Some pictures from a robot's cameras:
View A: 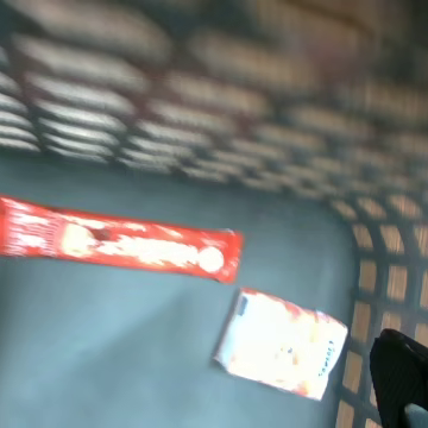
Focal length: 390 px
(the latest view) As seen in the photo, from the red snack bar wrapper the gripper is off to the right.
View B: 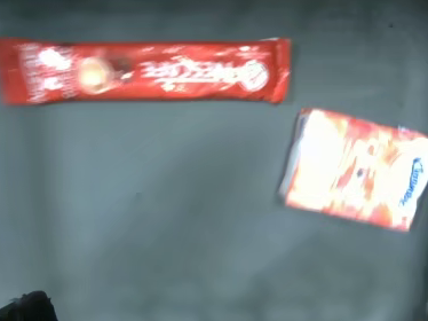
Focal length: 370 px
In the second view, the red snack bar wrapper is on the left.
